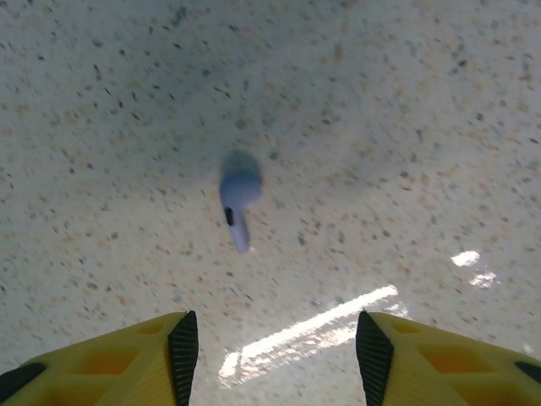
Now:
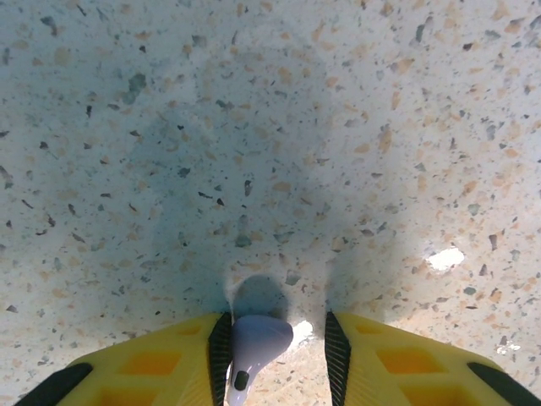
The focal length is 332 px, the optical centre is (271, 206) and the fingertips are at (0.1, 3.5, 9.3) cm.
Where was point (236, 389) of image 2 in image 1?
[229, 225]
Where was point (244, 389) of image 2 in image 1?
[235, 224]
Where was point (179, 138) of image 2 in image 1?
[205, 49]
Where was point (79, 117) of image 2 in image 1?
[145, 34]
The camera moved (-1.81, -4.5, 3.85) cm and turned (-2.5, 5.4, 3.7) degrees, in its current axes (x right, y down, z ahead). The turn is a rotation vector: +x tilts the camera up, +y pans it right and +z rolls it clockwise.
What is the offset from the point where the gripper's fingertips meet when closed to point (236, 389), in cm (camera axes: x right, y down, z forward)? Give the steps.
Same point in image 1: (229, 225)
Lens distortion: small
Without the rotation = (229, 225) rotated by (2.5, -5.4, -3.7) degrees = (198, 214)
Disparity in y = 214 - 389 = -175 px
Pixels from centre = 214 - 206 = 8 px
Depth = (focal length * move down - pixels from centre * move ahead) / disparity = (332 * (-4.5) - 8 * 3.85) / (-175) = (-1494 - 30.8) / (-175) = -1524.8 / (-175) = 8.7 cm
Right of the camera = (x - centre x) * depth / focal length = (236 - 271) * 8.7 / 332 = -0.9 cm
Down from the camera = (y - centre y) * depth / focal length = (389 - 206) * 8.7 / 332 = 4.8 cm
Offset = (right, down, depth) - fingertips = (-0.9, 4.8, 8.7) - (0.1, 3.5, 9.3) = (-1.0, 1.3, -0.6) cm
Between the fingers? yes
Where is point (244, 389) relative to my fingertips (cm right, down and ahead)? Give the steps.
Same point in image 1: (235, 224)
Lens distortion: small
Without the rotation = (235, 224) rotated by (2.5, -5.4, -3.7) degrees = (204, 213)
Disparity in y = 213 - 389 = -176 px
Pixels from centre = 213 - 206 = 7 px
Depth = (focal length * move down - pixels from centre * move ahead) / disparity = (332 * (-4.5) - 7 * 3.85) / (-176) = (-1494 - 26.95) / (-176) = -1520.95 / (-176) = 8.6 cm
Right of the camera = (x - centre x) * depth / focal length = (244 - 271) * 8.6 / 332 = -0.7 cm
Down from the camera = (y - centre y) * depth / focal length = (389 - 206) * 8.6 / 332 = 4.7 cm
Offset = (right, down, depth) - fingertips = (-0.7, 4.7, 8.6) - (0.1, 3.5, 9.3) = (-0.8, 1.2, -0.7) cm
Between the fingers? yes
